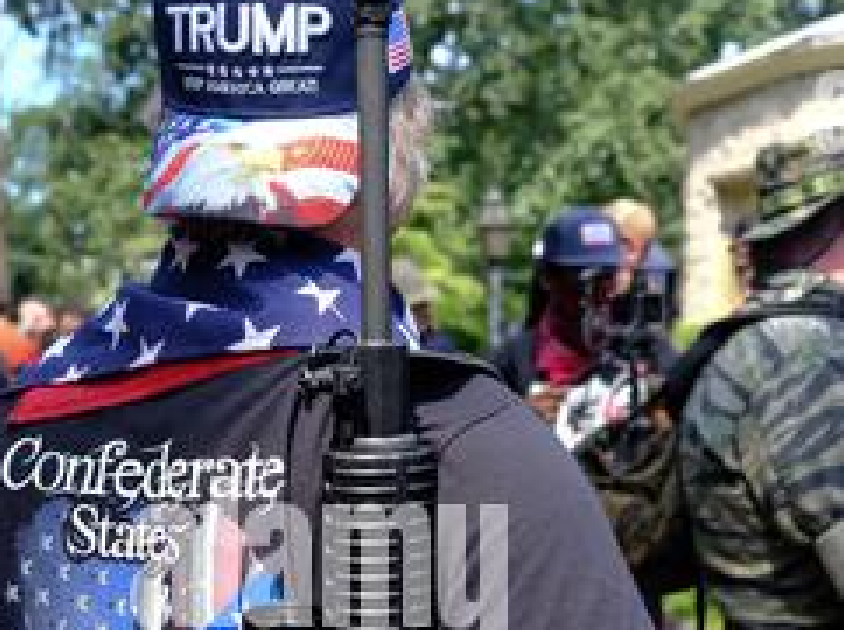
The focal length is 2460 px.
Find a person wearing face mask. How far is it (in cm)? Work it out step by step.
Position in the image: (576, 330)
Edge pixels: (576, 208), (576, 446)
Size in pixels = 446 − 208 = 238 px
Actual size ≈ 44.0 cm
Distance from the camera = focal length × actual size / size in pixels = 2460 × 44.0 / 238 = 454.8 cm
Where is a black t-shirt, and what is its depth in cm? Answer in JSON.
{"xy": [176, 575], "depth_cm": 169.7}
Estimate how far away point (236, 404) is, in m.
1.69
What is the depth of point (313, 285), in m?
1.73
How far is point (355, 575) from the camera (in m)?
1.56
